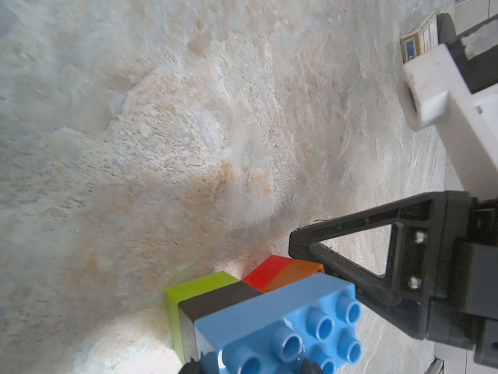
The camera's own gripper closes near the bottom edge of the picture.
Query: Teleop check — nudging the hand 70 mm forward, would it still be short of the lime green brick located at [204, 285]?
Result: Nope.
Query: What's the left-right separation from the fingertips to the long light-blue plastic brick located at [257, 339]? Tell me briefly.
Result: Around 1 mm to the right.
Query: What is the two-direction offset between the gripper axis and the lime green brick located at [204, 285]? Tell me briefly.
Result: 22 mm to the left and 11 mm up, roughly.
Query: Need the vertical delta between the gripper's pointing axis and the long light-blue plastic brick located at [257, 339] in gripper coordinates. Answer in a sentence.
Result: Go 23 mm up.
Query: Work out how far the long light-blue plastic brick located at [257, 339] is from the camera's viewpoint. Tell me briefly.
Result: Estimated at 80 mm.
